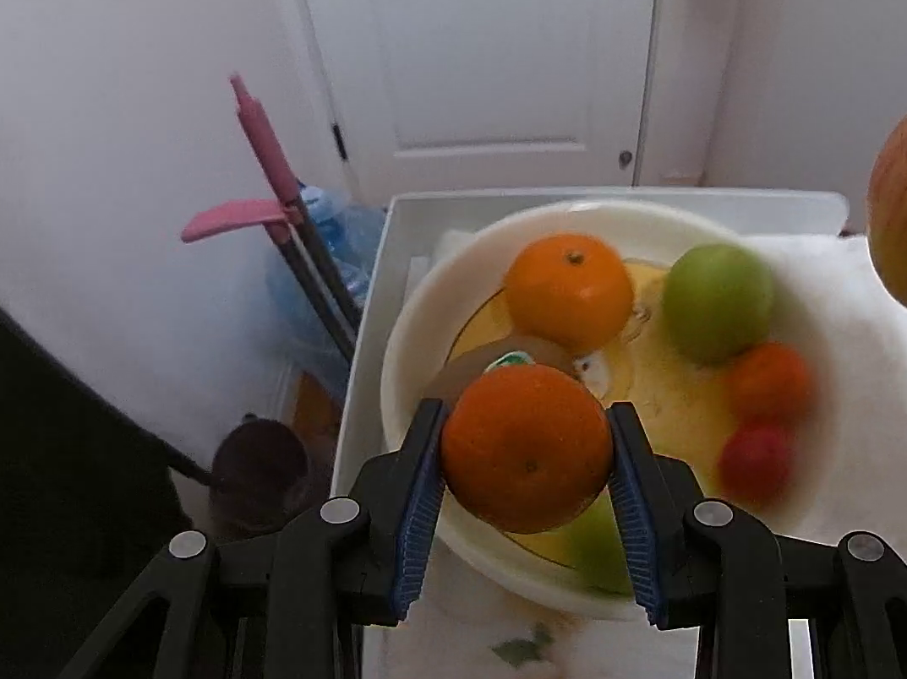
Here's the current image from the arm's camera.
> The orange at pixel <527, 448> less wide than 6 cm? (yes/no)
yes
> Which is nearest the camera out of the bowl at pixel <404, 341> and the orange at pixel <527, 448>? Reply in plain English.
The orange is nearer.
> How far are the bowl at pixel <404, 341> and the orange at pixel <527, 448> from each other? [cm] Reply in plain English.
The distance is about 12.9 cm.
